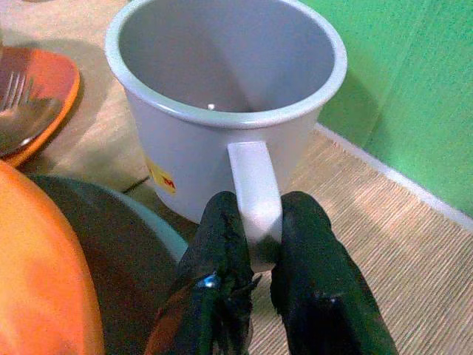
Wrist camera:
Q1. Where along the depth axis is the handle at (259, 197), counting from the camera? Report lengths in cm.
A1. I'd say 8.0 centimeters.

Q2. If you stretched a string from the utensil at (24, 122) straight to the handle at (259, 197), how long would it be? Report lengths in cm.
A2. My estimate is 18.7 centimeters.

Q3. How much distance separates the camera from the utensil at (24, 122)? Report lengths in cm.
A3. Close to 19.3 centimeters.

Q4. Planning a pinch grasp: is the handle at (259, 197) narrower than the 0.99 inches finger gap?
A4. Yes.

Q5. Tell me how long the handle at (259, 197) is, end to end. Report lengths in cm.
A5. It's about 3.8 centimeters long.

